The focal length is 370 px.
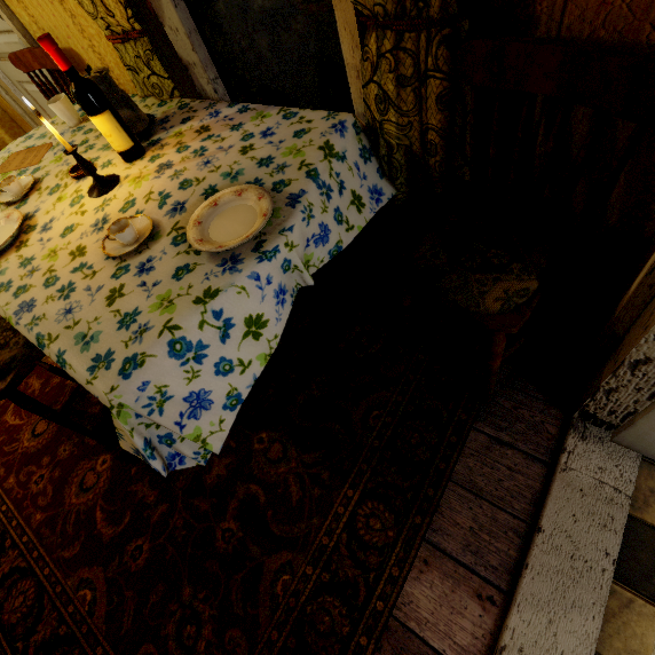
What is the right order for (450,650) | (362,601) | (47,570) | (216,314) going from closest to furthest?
(216,314) < (450,650) < (362,601) < (47,570)

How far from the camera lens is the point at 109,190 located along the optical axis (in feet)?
4.97

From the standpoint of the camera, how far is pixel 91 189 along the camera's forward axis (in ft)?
5.08

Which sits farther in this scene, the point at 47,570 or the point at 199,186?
the point at 47,570

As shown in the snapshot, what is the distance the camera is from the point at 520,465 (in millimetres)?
1401

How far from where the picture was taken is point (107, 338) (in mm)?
1068

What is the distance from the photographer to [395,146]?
1347 mm

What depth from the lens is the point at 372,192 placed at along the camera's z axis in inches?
57.6

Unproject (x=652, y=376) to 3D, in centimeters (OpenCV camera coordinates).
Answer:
(88, 13, 99)

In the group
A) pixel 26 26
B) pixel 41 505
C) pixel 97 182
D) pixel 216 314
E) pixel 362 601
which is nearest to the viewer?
pixel 216 314

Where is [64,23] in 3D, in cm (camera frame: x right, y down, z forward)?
(-155, -179, 209)

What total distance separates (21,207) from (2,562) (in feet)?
5.35

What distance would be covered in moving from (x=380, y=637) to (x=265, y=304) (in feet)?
3.82

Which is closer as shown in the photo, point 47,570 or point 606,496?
point 606,496

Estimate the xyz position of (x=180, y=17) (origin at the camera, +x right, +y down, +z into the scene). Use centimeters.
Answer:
(-67, -141, 161)

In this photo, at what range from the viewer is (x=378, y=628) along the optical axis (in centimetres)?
127

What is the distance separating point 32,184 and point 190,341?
4.74ft

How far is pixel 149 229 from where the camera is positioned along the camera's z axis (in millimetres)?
1260

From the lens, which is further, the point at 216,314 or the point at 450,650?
the point at 450,650

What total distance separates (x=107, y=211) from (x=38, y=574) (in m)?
1.61

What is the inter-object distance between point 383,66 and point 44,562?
2.43 metres

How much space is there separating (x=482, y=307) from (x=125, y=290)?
111 cm

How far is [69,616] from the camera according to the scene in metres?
1.55
